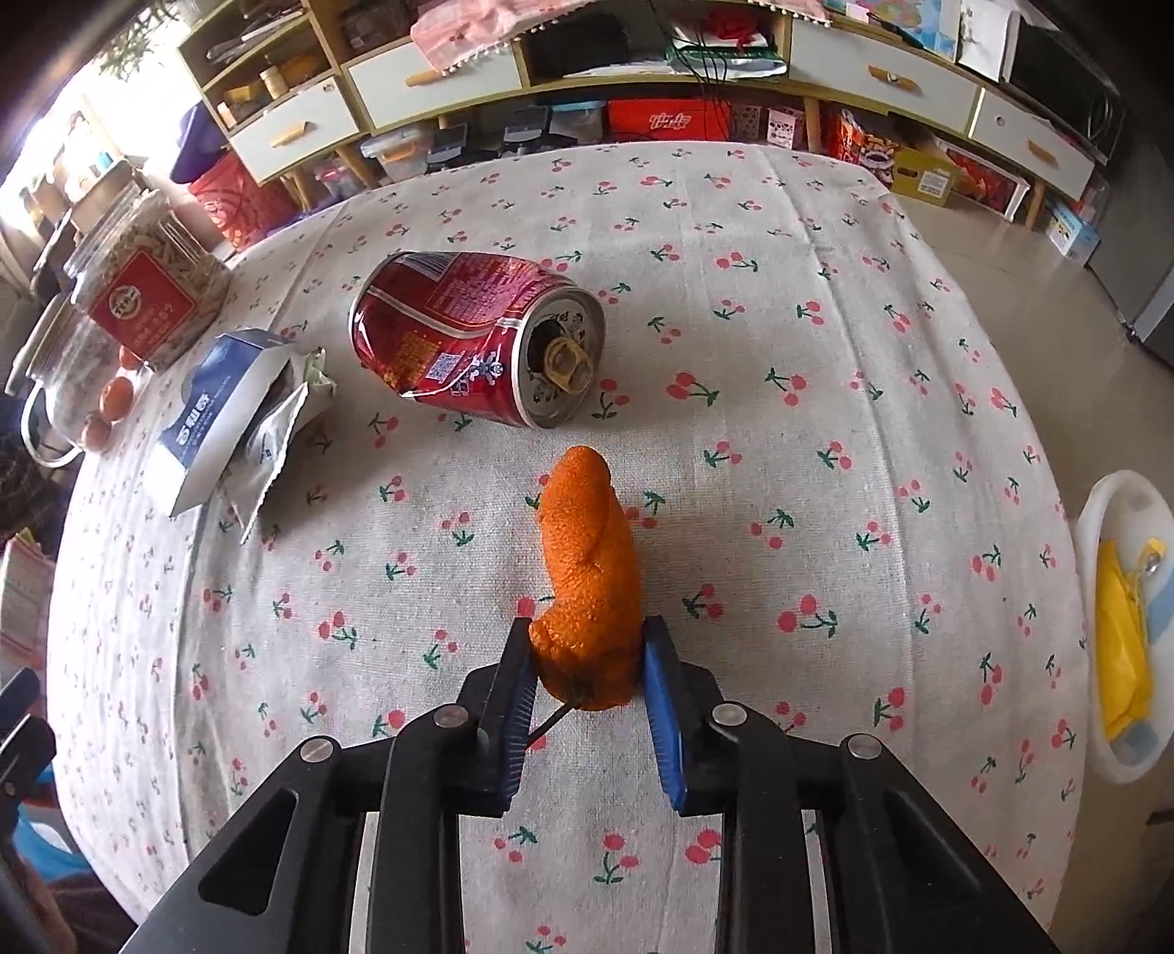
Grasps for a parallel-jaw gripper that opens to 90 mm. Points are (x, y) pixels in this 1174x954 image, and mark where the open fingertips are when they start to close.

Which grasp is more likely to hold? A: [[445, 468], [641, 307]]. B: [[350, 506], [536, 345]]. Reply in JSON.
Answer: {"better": "A", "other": "finger_hits_object"}

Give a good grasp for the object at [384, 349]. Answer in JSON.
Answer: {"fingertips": [[446, 460], [582, 283]]}

